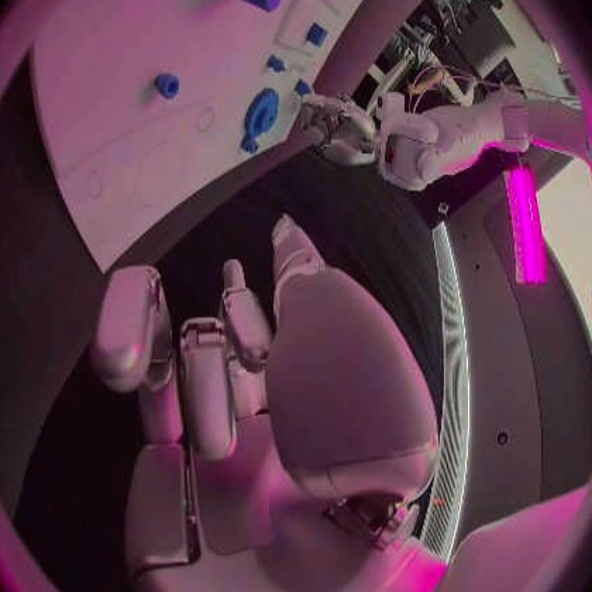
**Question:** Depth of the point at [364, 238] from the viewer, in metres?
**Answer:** 1.051

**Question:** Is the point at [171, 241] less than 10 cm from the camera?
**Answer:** nope

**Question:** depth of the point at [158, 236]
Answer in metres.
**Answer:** 0.211

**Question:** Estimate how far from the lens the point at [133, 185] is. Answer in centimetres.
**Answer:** 11.8

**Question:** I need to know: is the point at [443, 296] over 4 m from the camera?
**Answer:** nope

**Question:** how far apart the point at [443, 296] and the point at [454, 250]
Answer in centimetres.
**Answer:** 69.2

